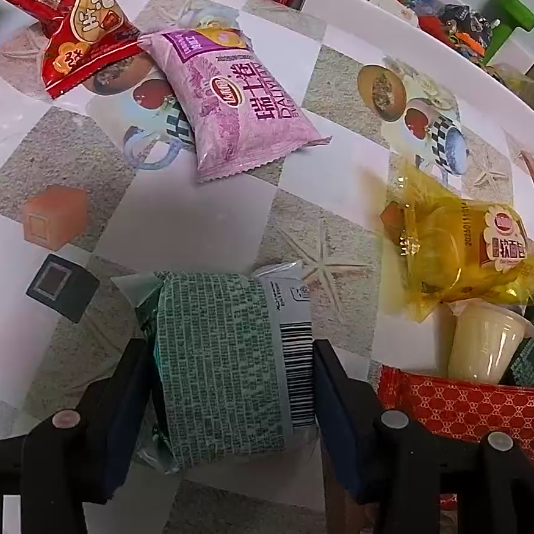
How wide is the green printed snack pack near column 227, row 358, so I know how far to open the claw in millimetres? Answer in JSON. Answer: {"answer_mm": 48}
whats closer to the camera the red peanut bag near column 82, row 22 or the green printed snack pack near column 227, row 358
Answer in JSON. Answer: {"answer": "green printed snack pack"}
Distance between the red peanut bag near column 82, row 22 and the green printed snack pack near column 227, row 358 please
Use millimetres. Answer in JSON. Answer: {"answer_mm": 171}
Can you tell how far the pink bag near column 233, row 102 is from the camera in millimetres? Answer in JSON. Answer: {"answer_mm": 150}
